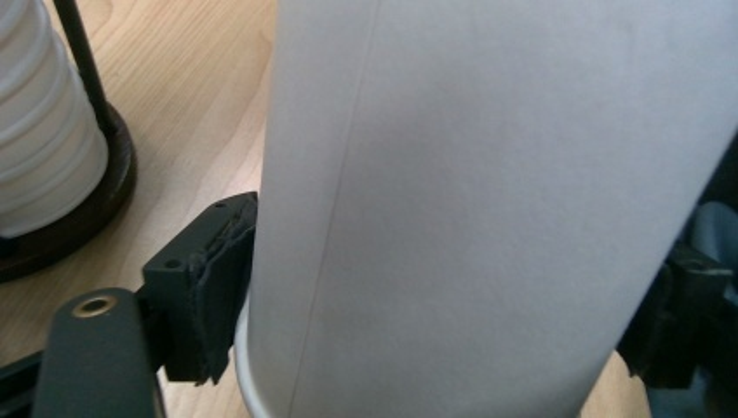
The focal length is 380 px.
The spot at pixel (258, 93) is 0.000 meters above the table.
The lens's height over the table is 0.167 meters.
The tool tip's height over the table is 0.077 meters.
